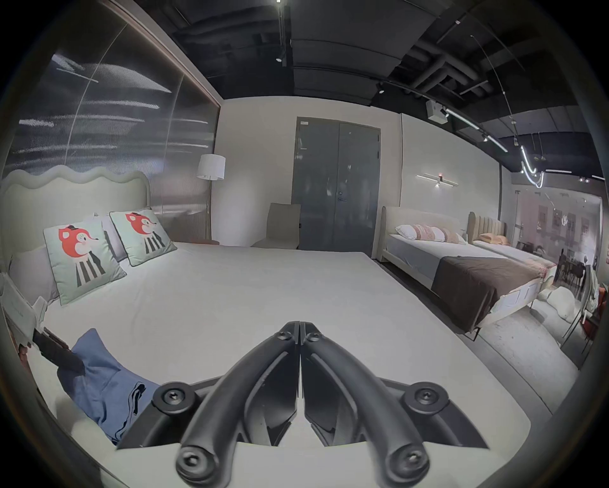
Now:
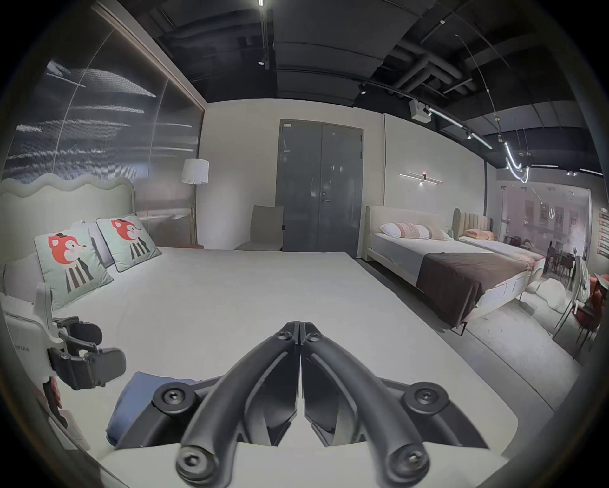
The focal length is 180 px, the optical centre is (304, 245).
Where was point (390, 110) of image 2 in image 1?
[407, 110]
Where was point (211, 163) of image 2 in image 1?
[227, 159]
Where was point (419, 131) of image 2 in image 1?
[435, 131]
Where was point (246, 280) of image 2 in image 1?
[266, 278]
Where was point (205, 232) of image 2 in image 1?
[220, 228]
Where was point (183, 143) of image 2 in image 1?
[199, 139]
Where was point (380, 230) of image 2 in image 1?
[396, 232]
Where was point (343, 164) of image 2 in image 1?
[360, 163]
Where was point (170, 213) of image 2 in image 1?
[185, 208]
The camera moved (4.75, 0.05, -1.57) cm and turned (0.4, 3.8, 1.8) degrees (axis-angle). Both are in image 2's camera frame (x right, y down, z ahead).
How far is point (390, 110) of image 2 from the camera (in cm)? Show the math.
Match in image 1: (407, 110)
Lens distortion: too large to triangulate
Depth ≈ 262.7 cm
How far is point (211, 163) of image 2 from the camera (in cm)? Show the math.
Match in image 1: (227, 159)
Lens distortion: too large to triangulate
Depth ≈ 251.2 cm
